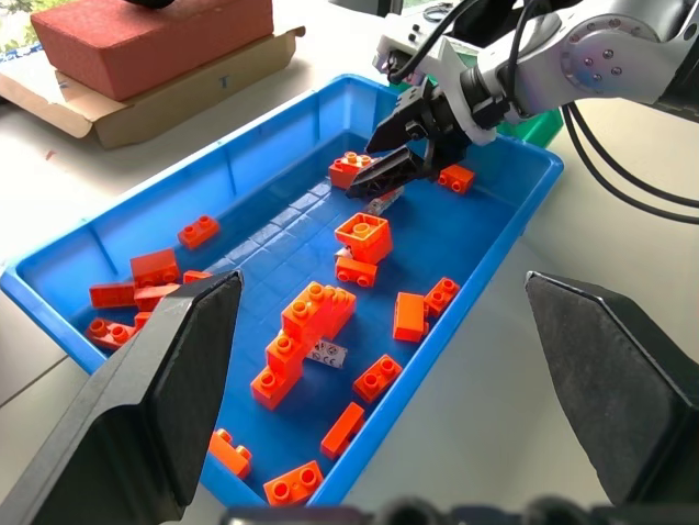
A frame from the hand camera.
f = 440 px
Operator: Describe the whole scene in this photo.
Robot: A shallow plastic bin holding scattered red-orange toy bricks sits on a pale surface, and a few of the bricks are stacked together. A silver and black robot arm reaches in from the upper right, while two dark gripper fingers frame the view at the left and right. A reddish block rests on a piece of cardboard in the upper left.
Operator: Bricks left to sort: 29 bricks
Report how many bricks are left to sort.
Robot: There are 29 bricks left to sort.
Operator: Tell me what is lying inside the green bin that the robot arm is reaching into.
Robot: The bin is blue; it holds toy bricks.
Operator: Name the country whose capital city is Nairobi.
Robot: Kenya
Operator: Checking: how far is the point at 113,96 from my camera right now?
Robot: Approx. 15.8 inches
Operator: whether the point at 500,415 is farther from the viewer than the point at 223,368
Return a boolean.
Robot: True
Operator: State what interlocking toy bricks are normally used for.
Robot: Building models and structures
Operator: what is distance of the point at pixel 382,202 to the camera
Robot: Approx. 14.4 inches
Operator: Give me the range from the camera to the point at 651,352.
Robot: Approx. 2.5 inches
